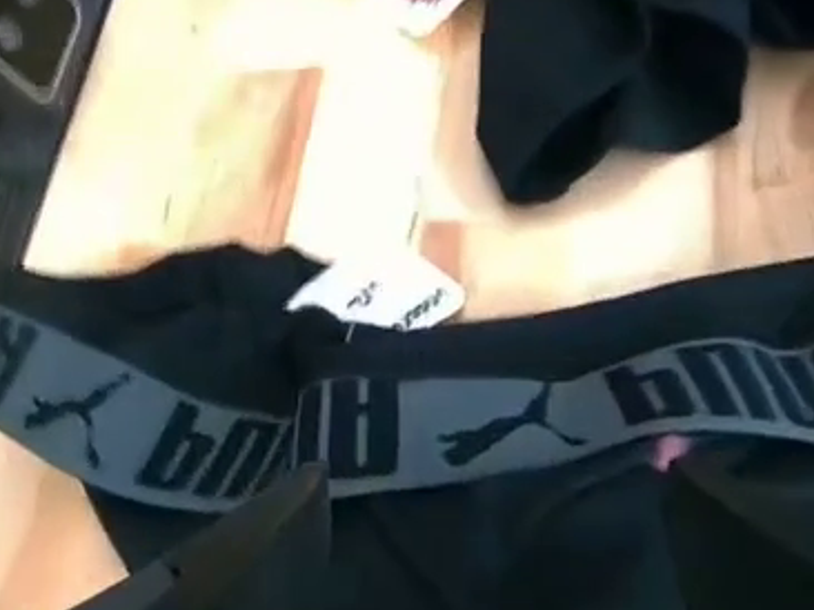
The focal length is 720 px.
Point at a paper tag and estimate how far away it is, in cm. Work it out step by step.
Location: (379, 297)
Endpoints: (313, 279), (465, 296)
Size in pixels = √((465 − 313)² + (296 − 279)²) = 153 px
Actual size ≈ 4.7 cm
Depth = focal length × actual size ÷ size in pixels = 720 × 4.7 ÷ 153 = 22.1 cm
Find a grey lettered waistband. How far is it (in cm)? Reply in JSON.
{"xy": [606, 408], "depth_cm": 17.1}
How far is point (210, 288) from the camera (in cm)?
22.2
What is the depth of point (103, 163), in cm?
26.5
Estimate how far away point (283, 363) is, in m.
0.21
